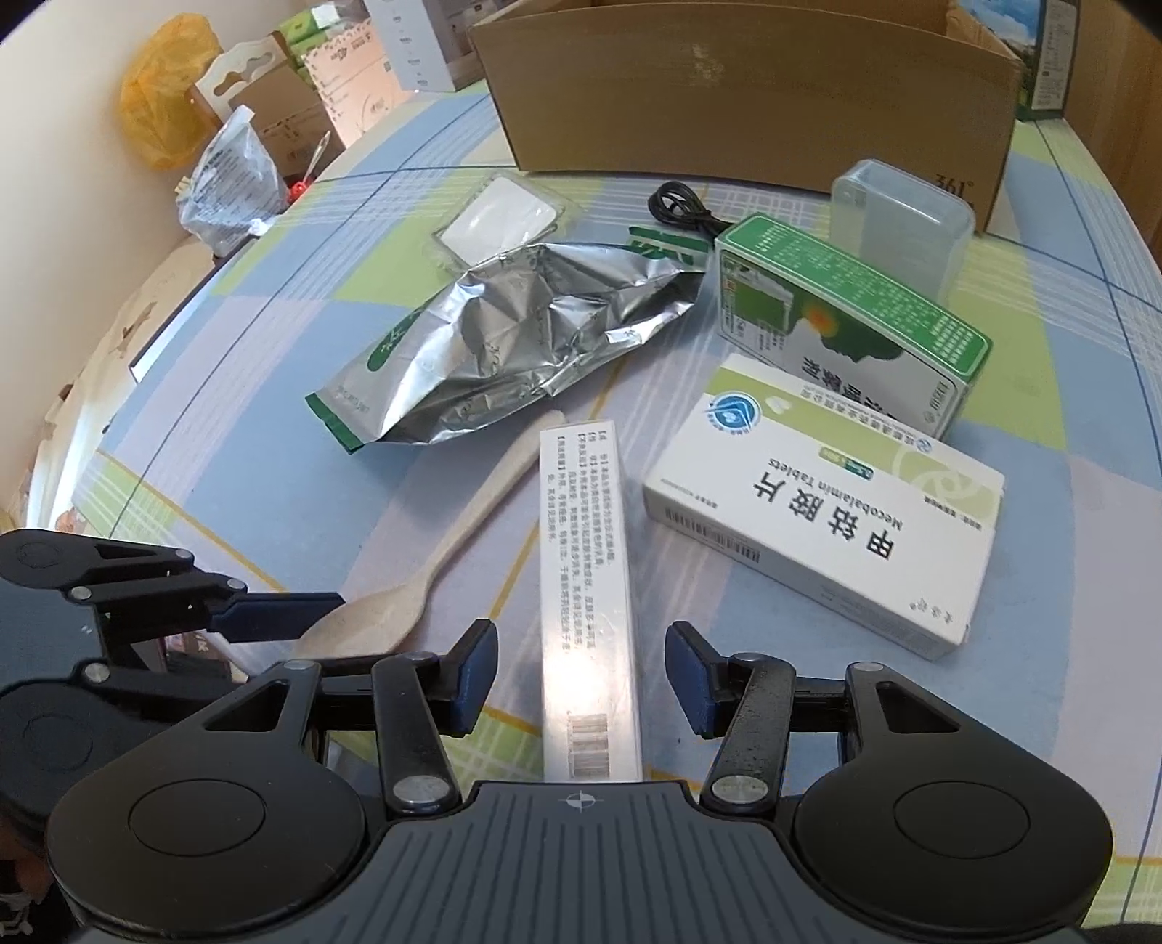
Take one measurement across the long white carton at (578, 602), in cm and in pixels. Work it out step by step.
Actual size ≈ 2.6 cm
Opposite edges: (540, 604), (630, 600)
Size in pixels = √((630 − 540)² + (604 − 600)²) = 90 px
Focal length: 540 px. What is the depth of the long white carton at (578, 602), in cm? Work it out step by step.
Distance from the camera = focal length × actual size ÷ size in pixels = 540 × 2.6 ÷ 90 = 15.6 cm
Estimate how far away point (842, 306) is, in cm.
17.0
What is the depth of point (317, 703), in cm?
7.7
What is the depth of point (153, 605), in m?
0.133
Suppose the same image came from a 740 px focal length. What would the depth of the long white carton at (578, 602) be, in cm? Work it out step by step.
Distance from the camera = focal length × actual size ÷ size in pixels = 740 × 2.6 ÷ 90 = 21.4 cm
